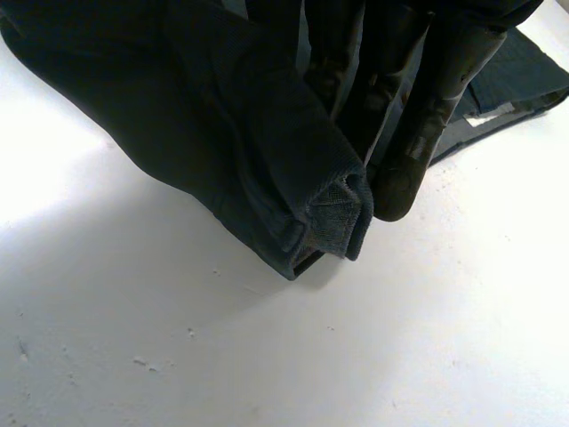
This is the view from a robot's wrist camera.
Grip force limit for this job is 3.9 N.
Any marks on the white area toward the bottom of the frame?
Small scuffs and specks
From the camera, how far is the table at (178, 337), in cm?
11.5 cm
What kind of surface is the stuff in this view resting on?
A flat white surface
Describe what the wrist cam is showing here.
Black gripper fingers are over dark folded fabric on a scuffed white surface, with another dark piece of material at the upper right.
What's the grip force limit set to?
3.9 N
